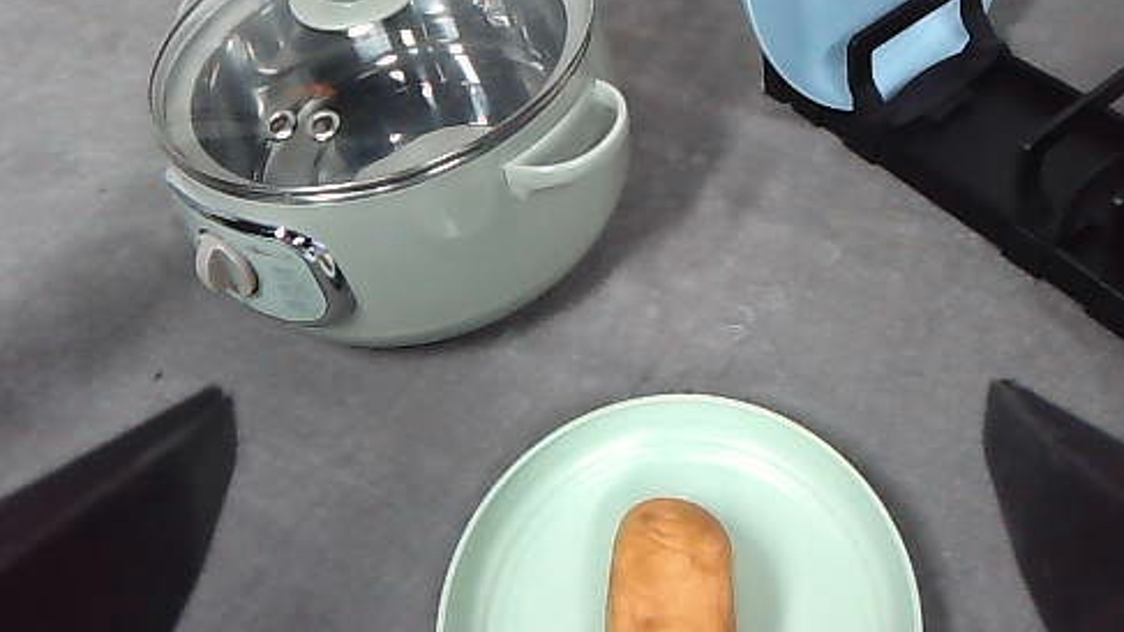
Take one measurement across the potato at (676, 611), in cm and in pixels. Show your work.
True size: about 5.0 cm
Opposite edges: (608, 611), (735, 611)
Size in pixels = 735 - 608 = 127 px
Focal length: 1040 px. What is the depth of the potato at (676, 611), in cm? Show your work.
Distance from the camera = focal length * true size / size in pixels = 1040 * 5.0 / 127 = 40.9 cm
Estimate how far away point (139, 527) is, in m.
0.090
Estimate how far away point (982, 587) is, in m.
0.444
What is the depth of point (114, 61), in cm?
81.4
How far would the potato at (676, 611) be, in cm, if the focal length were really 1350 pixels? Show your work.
Distance from the camera = focal length * true size / size in pixels = 1350 * 5.0 / 127 = 53.1 cm
